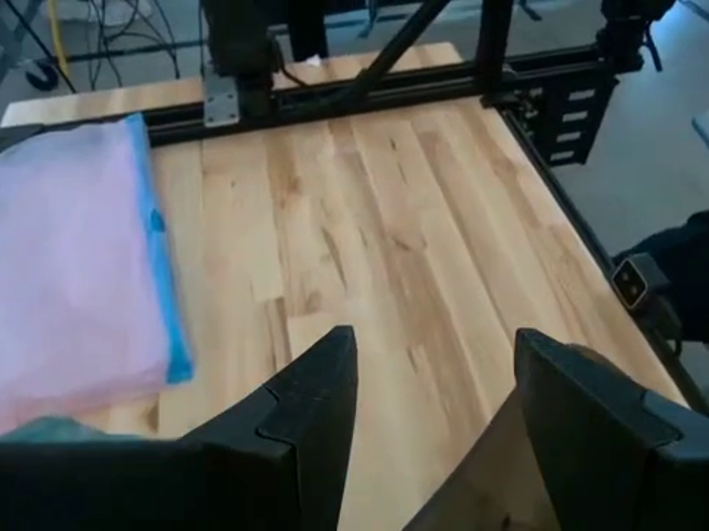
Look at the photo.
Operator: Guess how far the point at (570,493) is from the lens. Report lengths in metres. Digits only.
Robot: 0.076
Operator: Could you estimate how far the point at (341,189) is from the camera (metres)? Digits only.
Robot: 0.648
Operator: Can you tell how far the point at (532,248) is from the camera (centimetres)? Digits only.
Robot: 56.0
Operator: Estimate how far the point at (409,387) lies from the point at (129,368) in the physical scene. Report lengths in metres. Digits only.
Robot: 0.272
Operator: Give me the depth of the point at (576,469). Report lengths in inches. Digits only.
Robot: 2.9
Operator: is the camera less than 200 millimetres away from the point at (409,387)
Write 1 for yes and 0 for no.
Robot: 0
